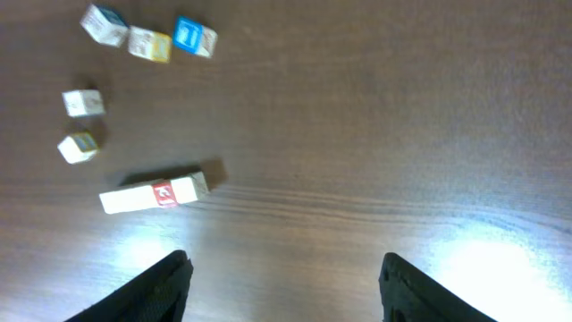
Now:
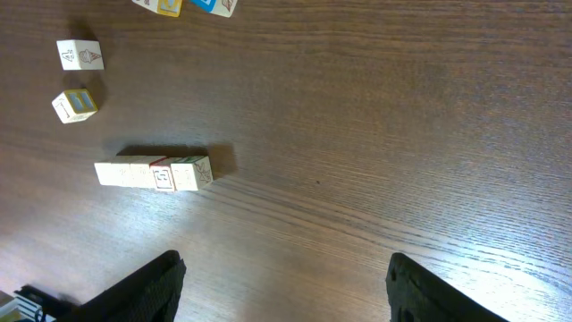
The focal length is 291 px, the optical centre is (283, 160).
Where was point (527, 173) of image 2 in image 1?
[448, 139]
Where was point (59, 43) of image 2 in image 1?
[65, 94]
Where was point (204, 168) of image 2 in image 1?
[199, 181]
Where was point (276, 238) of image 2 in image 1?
[269, 233]
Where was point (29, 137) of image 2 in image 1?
[30, 185]
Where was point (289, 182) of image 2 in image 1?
[273, 180]
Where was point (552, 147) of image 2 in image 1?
[458, 116]
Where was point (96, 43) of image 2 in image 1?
[97, 91]
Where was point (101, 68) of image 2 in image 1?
[102, 112]
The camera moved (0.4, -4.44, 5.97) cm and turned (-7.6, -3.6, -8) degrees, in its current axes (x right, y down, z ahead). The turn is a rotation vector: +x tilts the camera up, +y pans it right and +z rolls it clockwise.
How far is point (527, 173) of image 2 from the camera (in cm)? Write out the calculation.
In image 1: (448, 139)
Lens distortion: small
Corrected for the turn = (448, 139) rotated by (7.6, 3.6, 8) degrees = (480, 124)
Shift in y = 124 - 173 = -49 px
Pixels from centre = 124 - 160 = -36 px
Depth = (focal length * move down - pixels from centre * move ahead) / shift = (291 * (-4.44) - (-36) * 5.97) / (-49) = (-1292.04 - (-214.92)) / (-49) = -1077.12 / (-49) = 22.0 cm
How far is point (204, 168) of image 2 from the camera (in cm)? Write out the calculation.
In image 1: (199, 181)
Lens distortion: small
Corrected for the turn = (199, 181) rotated by (7.6, 3.6, 8) degrees = (219, 132)
Shift in y = 132 - 168 = -36 px
Pixels from centre = 132 - 160 = -28 px
Depth = (focal length * move down - pixels from centre * move ahead) / shift = (291 * (-4.44) - (-28) * 5.97) / (-36) = (-1292.04 - (-167.16)) / (-36) = -1124.88 / (-36) = 31.2 cm
